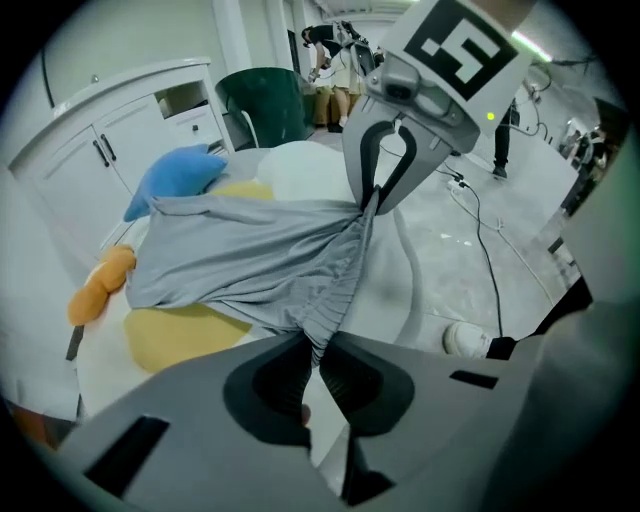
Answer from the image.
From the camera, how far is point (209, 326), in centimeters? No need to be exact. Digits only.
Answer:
14
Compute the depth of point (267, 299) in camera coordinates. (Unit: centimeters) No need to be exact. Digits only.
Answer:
13
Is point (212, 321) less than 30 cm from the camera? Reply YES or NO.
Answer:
YES
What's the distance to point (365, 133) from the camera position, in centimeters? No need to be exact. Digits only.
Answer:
11
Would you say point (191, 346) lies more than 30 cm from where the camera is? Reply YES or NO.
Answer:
NO
